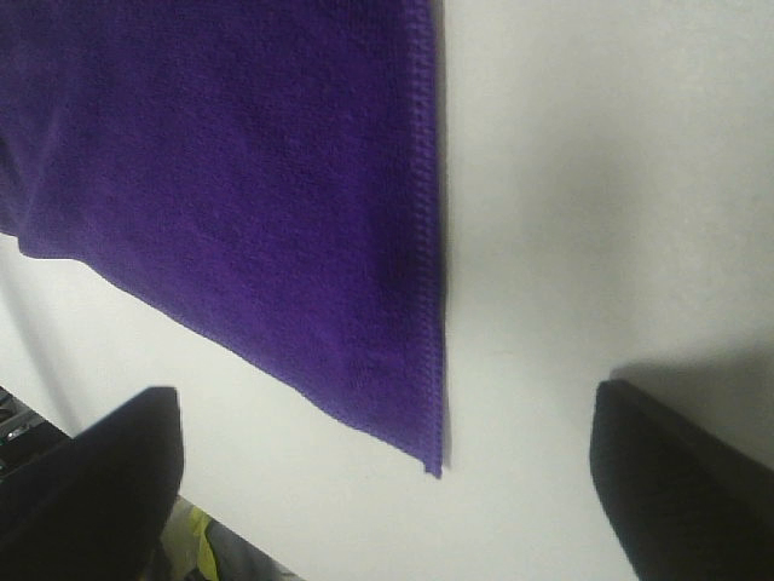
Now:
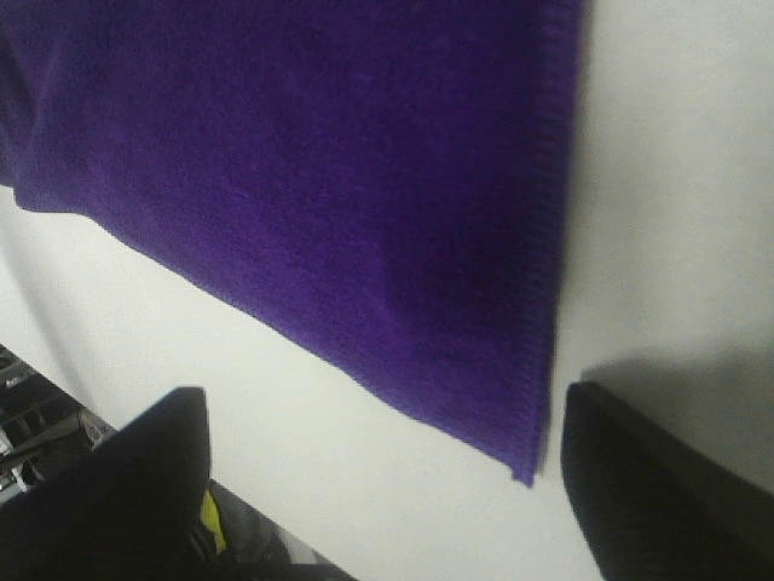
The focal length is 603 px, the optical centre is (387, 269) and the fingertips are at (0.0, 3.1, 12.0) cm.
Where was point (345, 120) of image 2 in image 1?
[282, 175]
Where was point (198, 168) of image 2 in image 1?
[173, 216]
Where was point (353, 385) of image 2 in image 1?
[303, 401]
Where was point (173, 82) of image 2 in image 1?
[151, 144]
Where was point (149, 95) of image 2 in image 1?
[131, 154]
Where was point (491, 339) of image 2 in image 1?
[398, 351]
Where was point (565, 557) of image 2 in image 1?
[474, 540]
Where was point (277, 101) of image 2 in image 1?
[232, 160]
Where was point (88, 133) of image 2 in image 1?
[82, 187]
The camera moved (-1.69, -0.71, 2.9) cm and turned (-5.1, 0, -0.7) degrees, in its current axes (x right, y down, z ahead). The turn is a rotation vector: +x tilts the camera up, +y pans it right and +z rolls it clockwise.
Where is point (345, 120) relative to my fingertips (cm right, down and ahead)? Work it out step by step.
In image 1: (282, 175)
Lens distortion: small
With the camera's turn undone = (282, 175) rotated by (5.1, 0, 0.7) degrees = (282, 118)
Disparity in x = 282 - 345 = -63 px
Pixels from centre = 282 - 387 = -105 px
Depth = (focal length * move right - pixels from centre * move ahead) / disparity = (603 * (-1.69) - (-105) * 2.9) / (-63) = (-1019.07 - (-304.5)) / (-63) = -714.57 / (-63) = 11.3 cm
Right of the camera = (x - centre x) * depth / focal length = (345 - 387) * 11.3 / 603 = -0.8 cm
Down from the camera = (y - centre y) * depth / focal length = (120 - 269) * 11.3 / 603 = -2.8 cm
Offset = (right, down, depth) - fingertips = (-0.8, -2.8, 11.3) - (0.0, 3.1, 12.0) = (-0.8, -5.9, -0.7) cm
Between the fingers? no
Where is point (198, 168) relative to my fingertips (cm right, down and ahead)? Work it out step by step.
In image 1: (173, 216)
Lens distortion: small
With the camera's turn undone = (173, 216) rotated by (5.1, 0, 0.7) degrees = (171, 159)
Disparity in x = 171 - 198 = -27 px
Pixels from centre = 171 - 387 = -216 px
Depth = (focal length * move right - pixels from centre * move ahead) / disparity = (603 * (-1.69) - (-216) * 2.9) / (-27) = (-1019.07 - (-626.4)) / (-27) = -392.67 / (-27) = 14.5 cm
Right of the camera = (x - centre x) * depth / focal length = (198 - 387) * 14.5 / 603 = -4.5 cm
Down from the camera = (y - centre y) * depth / focal length = (168 - 269) * 14.5 / 603 = -2.4 cm
Offset = (right, down, depth) - fingertips = (-4.5, -2.4, 14.5) - (0.0, 3.1, 12.0) = (-4.5, -5.5, 2.5) cm
Between the fingers? no
